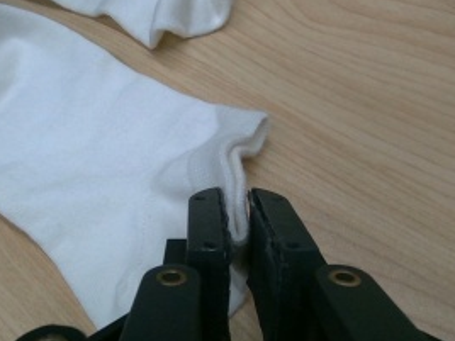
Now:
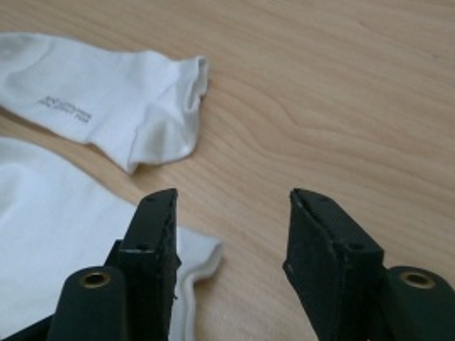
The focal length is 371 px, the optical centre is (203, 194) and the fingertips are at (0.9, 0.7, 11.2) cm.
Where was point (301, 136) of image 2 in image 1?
[355, 6]
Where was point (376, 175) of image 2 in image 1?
[445, 49]
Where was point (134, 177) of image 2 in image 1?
[157, 52]
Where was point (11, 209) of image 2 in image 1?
[13, 88]
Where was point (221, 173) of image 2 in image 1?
[260, 48]
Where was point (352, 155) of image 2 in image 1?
[416, 27]
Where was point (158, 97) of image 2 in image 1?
out of view
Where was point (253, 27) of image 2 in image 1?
out of view
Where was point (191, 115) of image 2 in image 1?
out of view
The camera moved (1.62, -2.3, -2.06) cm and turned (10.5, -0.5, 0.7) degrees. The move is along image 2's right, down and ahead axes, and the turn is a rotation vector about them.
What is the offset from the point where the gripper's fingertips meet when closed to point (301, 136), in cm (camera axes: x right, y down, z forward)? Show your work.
Match in image 1: (355, 6)
Lens distortion: small
With the camera's turn undone = (355, 6) rotated by (-10.5, 0.5, -0.7) degrees = (346, 83)
Parallax in y = 83 − 136 = -53 px
Pixels from centre = 83 − 194 = -111 px
Depth = (focal length × move down − pixels from centre × move ahead) / parallax = (371 × (-2.3) − (-111) × (-2.06)) / (-53) = (-853.3 − 228.66) / (-53) = -1081.96 / (-53) = 20.4 cm
Right of the camera = (x − centre x) × depth / focal length = (301 − 203) × 20.4 / 371 = 5.4 cm
Down from the camera = (y − centre y) × depth / focal length = (136 − 194) × 20.4 / 371 = -3.2 cm
From the fingertips = (right, down, depth) − fingertips = (5.4, -3.2, 20.4) − (0.9, 0.7, 11.2) = (4.5, -3.9, 9.2) cm
If I closed now, would that point be between the fingertips? no
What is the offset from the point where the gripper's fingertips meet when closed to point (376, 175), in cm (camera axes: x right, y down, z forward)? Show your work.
Match in image 1: (445, 49)
Lens distortion: small
With the camera's turn undone = (445, 49) rotated by (-10.5, 0.5, -0.7) degrees = (435, 120)
Parallax in x = 435 − 376 = 59 px
Pixels from centre = 435 − 203 = 232 px
Depth = (focal length × move right − pixels from centre × move ahead) / parallax = (371 × 1.62 − 232 × (-2.06)) / 59 = (601.02 − (-477.92)) / 59 = 1078.94 / 59 = 18.3 cm
Right of the camera = (x − centre x) × depth / focal length = (376 − 203) × 18.3 / 371 = 8.5 cm
Down from the camera = (y − centre y) × depth / focal length = (175 − 194) × 18.3 / 371 = -0.9 cm
From the fingertips = (right, down, depth) − fingertips = (8.5, -0.9, 18.3) − (0.9, 0.7, 11.2) = (7.6, -1.6, 7.1) cm
If I closed now, would that point be between the fingertips? no
